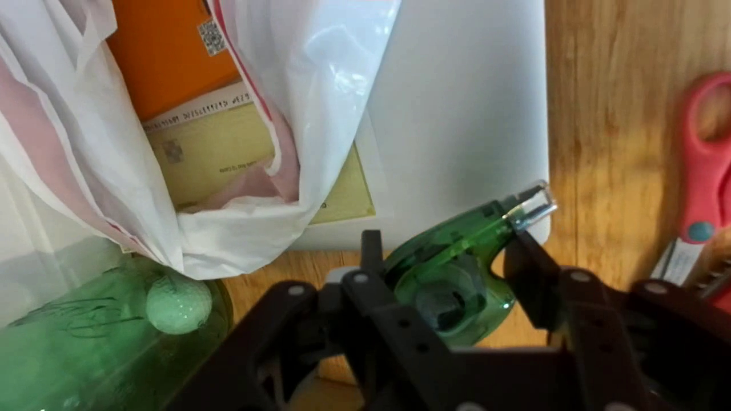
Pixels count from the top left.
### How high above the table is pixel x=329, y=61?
1.8 inches

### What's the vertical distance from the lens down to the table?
8.6 inches

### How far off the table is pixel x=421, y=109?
0.7 inches

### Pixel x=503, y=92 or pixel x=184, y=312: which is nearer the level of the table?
pixel x=503, y=92

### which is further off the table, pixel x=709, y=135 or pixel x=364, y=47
pixel x=364, y=47

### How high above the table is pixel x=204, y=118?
0.8 inches

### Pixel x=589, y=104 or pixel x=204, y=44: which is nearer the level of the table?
pixel x=589, y=104

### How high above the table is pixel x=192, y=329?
1.4 inches

